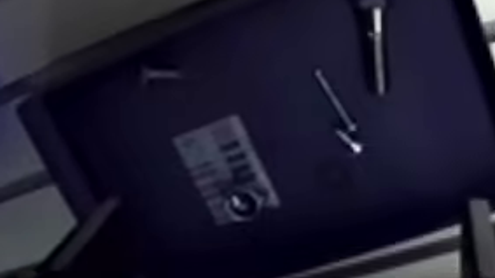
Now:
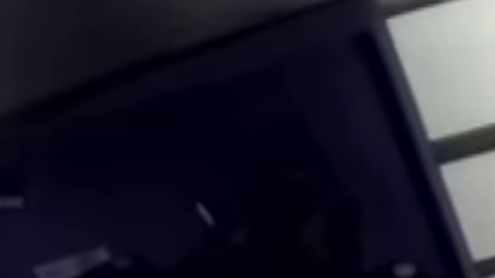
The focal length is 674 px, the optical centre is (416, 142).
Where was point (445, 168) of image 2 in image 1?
[494, 46]
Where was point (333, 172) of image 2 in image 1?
[420, 44]
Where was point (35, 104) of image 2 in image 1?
[198, 3]
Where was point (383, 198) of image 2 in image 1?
[455, 64]
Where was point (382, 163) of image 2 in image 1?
[455, 37]
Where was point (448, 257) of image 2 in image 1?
out of view
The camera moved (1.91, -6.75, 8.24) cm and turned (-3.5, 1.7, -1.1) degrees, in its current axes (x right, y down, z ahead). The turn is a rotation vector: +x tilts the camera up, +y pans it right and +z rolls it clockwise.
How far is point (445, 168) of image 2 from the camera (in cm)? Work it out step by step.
Match in image 1: (494, 46)
Lens distortion: small
Without the rotation = (494, 46) rotated by (3.5, -1.7, 1.1) degrees = (477, 5)
Disparity in y = 5 - 168 = -163 px
Pixels from centre = 5 - 142 = -137 px
Depth = (focal length * move down - pixels from centre * move ahead) / disparity = (674 * (-6.75) - (-137) * 8.24) / (-163) = (-4549.5 - (-1128.88)) / (-163) = -3420.62 / (-163) = 21.0 cm
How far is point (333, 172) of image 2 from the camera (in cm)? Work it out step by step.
Match in image 1: (420, 44)
Lens distortion: small
Without the rotation = (420, 44) rotated by (3.5, -1.7, 1.1) degrees = (402, 1)
Disparity in y = 1 - 172 = -171 px
Pixels from centre = 1 - 142 = -141 px
Depth = (focal length * move down - pixels from centre * move ahead) / disparity = (674 * (-6.75) - (-141) * 8.24) / (-171) = (-4549.5 - (-1161.84)) / (-171) = -3387.66 / (-171) = 19.8 cm
